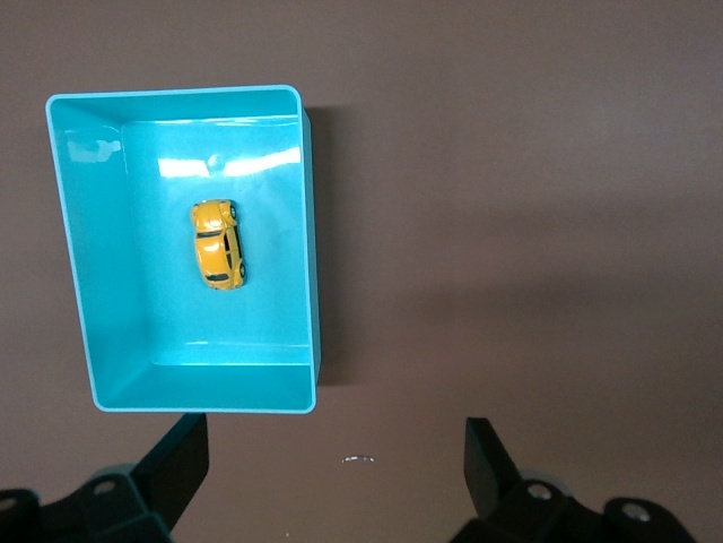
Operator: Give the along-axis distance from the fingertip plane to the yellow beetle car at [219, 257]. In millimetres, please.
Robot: 334 millimetres.
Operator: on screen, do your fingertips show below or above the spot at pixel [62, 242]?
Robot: Below.
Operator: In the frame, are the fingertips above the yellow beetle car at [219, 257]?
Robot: No.
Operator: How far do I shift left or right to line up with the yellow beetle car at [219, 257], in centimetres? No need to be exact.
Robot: Left 15 centimetres.
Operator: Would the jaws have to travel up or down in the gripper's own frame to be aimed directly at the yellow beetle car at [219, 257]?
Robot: Up.
